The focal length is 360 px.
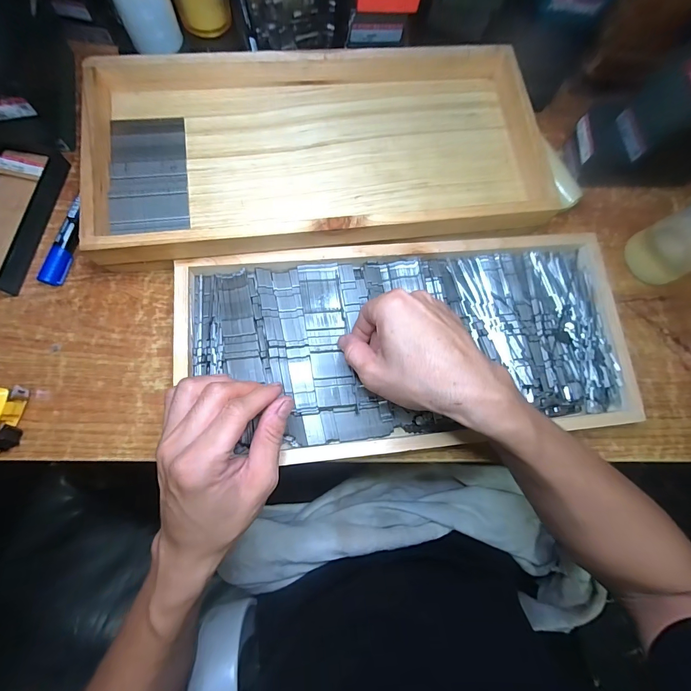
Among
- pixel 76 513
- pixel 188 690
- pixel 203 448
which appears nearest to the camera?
pixel 203 448

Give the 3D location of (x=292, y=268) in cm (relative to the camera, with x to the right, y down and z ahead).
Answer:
(-5.3, -7.6, 35.2)

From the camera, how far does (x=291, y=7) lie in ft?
1.156

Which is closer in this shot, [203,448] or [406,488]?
[203,448]

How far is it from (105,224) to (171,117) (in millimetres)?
135

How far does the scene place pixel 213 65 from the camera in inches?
13.74

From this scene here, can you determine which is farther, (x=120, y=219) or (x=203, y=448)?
(x=120, y=219)

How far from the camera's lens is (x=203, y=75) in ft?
1.156

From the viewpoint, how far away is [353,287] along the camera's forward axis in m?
0.352

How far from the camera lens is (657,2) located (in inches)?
12.70

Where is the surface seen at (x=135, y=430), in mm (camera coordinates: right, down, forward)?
(-189, 77, 320)

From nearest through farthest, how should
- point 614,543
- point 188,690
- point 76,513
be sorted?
1. point 614,543
2. point 188,690
3. point 76,513

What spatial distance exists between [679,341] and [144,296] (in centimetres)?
57.1

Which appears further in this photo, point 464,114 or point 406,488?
point 406,488

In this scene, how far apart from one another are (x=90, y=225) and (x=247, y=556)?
1.366 ft

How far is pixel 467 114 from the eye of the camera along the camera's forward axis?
38.6 centimetres

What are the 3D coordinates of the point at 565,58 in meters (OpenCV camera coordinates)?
(0.245, -0.320, 0.396)

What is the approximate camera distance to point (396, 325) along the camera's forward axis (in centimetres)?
25.3

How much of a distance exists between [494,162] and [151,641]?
1.722 ft

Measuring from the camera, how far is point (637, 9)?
1.087ft

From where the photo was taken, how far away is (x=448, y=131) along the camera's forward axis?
0.381 meters

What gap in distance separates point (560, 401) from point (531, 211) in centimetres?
18.5

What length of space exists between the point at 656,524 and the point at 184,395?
363 mm
